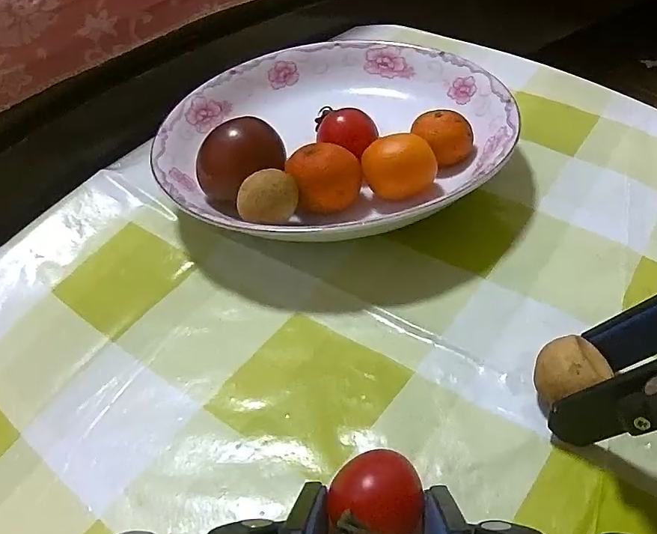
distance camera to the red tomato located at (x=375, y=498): 5 inches
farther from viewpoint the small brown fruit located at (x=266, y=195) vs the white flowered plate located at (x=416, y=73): the white flowered plate
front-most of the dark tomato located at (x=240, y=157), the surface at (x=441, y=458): the surface at (x=441, y=458)
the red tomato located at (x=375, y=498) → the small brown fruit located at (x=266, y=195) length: 5 inches
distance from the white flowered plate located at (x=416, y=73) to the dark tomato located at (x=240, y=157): 5 inches
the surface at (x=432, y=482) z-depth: 7 inches
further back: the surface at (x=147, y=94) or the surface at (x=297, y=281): the surface at (x=147, y=94)
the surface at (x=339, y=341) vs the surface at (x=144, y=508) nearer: the surface at (x=144, y=508)
